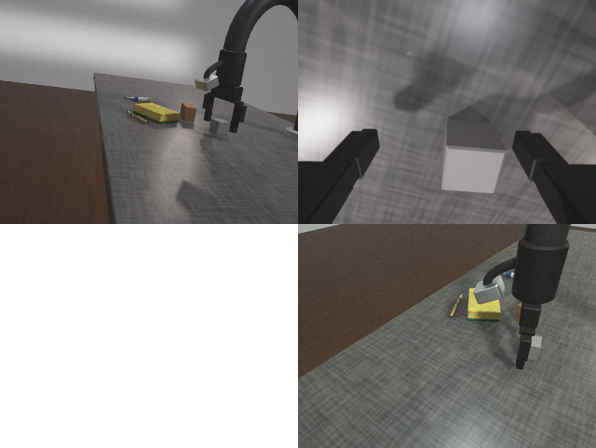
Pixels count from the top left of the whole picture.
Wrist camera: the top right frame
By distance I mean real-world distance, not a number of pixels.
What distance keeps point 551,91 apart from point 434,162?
0.325 ft

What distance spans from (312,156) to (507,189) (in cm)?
16.2

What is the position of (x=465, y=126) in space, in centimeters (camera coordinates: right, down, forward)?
(1.3, 0.9, 12.3)

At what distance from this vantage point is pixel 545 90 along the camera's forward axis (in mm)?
122

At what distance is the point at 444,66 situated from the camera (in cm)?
11.6

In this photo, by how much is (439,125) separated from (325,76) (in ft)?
0.265

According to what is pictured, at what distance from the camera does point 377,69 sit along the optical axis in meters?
0.116

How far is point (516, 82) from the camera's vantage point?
0.393 ft

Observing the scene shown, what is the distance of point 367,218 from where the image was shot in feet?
0.582

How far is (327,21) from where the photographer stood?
0.105 meters

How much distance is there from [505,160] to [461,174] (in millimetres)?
54

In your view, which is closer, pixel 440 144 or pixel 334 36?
pixel 334 36

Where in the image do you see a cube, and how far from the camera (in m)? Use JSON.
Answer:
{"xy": [472, 157], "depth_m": 0.104}

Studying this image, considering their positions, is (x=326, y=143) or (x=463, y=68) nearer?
(x=463, y=68)

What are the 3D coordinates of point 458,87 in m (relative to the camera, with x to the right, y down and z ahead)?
(0.007, -0.016, 0.121)

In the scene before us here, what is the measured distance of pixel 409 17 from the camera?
0.104 m

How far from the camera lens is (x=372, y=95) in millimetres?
124

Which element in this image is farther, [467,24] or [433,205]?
[433,205]
